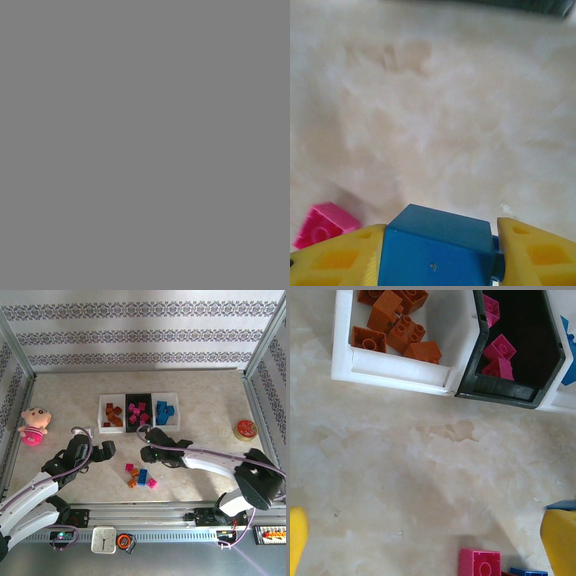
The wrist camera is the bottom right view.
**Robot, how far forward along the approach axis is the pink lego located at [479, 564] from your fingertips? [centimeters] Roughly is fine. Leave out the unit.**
7

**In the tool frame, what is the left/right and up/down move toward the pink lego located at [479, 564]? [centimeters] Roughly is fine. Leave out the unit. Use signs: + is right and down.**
(+5, +12)

